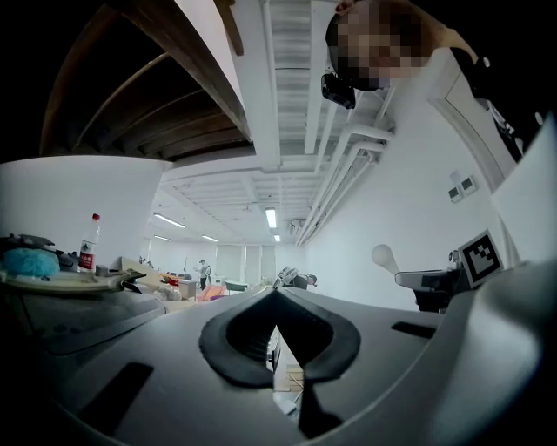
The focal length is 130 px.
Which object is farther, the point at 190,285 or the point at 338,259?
the point at 190,285

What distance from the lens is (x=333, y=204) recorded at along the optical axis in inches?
86.55

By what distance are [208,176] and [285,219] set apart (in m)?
2.595

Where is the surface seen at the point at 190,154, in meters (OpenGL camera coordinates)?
(-1.149, 0.930, -1.472)

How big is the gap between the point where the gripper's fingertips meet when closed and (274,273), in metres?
5.194

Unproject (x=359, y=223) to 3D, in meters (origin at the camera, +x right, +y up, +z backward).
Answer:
(1.188, 0.002, -1.674)

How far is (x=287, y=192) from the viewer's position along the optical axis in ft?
8.343

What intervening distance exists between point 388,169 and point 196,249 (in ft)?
19.491

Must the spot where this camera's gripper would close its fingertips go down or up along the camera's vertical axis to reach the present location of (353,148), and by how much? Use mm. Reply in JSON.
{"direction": "up", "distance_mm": 799}

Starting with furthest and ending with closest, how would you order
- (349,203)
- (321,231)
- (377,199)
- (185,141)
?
(321,231)
(349,203)
(377,199)
(185,141)

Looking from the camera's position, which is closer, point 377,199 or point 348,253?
point 377,199

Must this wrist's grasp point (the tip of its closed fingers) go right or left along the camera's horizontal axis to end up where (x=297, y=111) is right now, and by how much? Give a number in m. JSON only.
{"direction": "right", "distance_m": 0.209}

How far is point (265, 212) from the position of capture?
3210 mm

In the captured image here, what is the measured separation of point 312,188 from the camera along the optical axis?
7.880 feet

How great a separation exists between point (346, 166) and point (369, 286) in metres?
1.507

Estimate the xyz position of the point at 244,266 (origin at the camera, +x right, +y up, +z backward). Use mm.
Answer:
(-1219, -1694, -5028)

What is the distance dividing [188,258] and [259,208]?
158.90 inches

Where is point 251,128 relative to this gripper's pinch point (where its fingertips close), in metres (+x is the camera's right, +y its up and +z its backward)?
(-0.223, 0.918, -0.924)

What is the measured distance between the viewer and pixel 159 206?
2.894m

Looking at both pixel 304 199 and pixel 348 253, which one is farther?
pixel 304 199

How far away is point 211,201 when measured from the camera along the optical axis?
2.883 metres

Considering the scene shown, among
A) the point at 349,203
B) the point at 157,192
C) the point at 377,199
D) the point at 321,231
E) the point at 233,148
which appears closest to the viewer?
the point at 377,199

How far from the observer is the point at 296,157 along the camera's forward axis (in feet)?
4.734

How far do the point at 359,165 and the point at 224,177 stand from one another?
2.034 m

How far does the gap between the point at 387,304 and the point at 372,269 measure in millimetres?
449

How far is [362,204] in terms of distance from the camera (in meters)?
1.576

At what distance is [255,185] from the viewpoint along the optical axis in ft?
7.697
